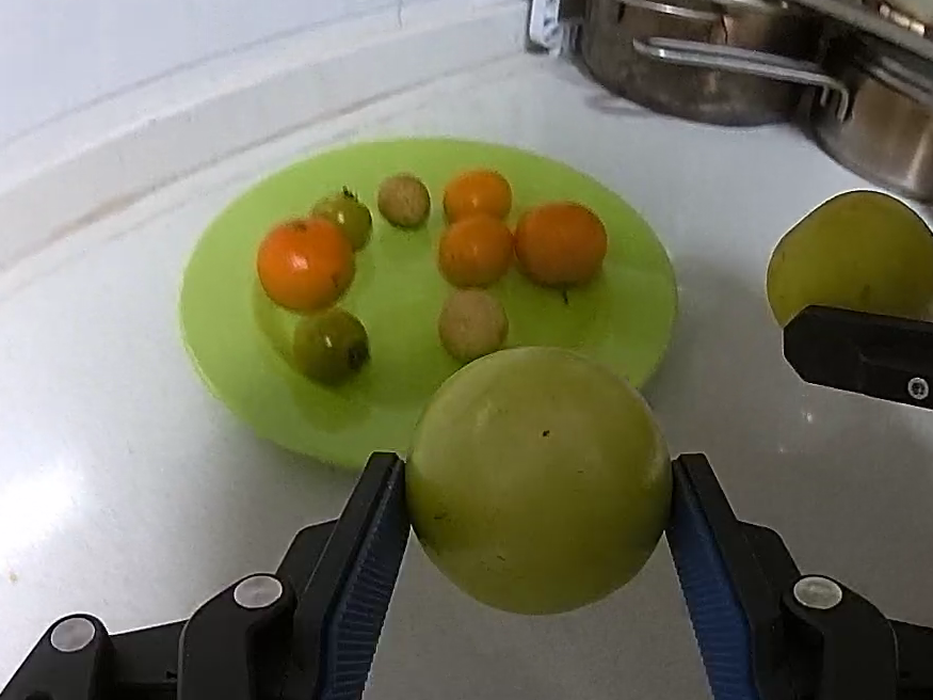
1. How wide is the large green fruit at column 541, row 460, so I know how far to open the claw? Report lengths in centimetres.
4.4 cm wide.
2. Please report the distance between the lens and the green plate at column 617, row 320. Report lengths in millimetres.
Estimated at 280 mm.
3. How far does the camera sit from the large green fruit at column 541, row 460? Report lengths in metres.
Looks like 0.098 m.
